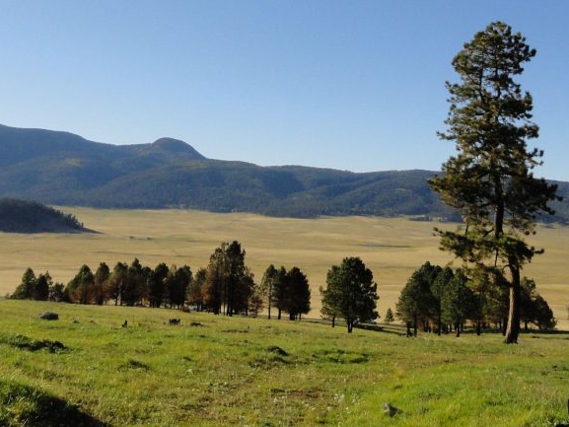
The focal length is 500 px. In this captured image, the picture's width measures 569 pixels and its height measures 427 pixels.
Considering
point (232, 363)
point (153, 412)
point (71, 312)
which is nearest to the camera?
point (153, 412)

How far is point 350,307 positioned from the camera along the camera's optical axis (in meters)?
67.0

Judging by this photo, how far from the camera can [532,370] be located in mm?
19581

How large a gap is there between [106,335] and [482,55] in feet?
88.4

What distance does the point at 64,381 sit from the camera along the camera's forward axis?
45.1ft

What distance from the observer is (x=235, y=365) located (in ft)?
64.8

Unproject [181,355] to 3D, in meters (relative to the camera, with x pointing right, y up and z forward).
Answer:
(-4.14, -5.74, 20.46)

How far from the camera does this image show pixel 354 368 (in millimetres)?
20636

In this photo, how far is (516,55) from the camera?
30449 millimetres

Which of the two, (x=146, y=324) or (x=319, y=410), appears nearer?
(x=319, y=410)

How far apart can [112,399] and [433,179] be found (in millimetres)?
24467

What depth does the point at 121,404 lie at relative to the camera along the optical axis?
1239cm

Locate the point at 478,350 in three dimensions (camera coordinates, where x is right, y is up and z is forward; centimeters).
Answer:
(1051, -742, 2718)

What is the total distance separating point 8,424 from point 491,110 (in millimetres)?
29602

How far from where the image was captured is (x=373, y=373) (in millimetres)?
19660

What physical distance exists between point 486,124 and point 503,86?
312cm

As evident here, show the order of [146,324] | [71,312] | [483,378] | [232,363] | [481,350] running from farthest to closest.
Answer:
[71,312] → [146,324] → [481,350] → [232,363] → [483,378]

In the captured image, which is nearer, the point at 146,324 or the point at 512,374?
the point at 512,374

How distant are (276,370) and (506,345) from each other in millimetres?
17319

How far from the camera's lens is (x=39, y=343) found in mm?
18914

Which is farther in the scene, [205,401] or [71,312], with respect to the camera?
[71,312]

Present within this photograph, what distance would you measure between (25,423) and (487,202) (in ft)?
91.6

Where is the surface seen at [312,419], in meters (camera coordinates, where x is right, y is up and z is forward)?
(0.70, -5.20, 12.73)
